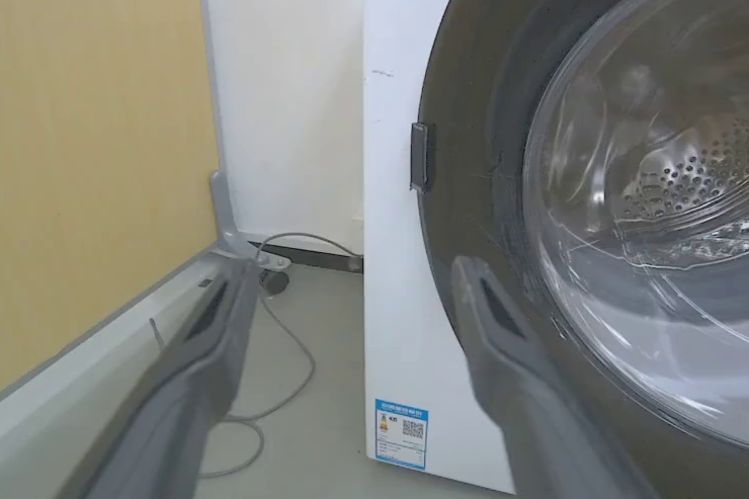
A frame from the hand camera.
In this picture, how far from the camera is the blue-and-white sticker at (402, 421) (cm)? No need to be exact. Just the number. 63
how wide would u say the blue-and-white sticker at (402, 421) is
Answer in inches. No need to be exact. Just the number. 3
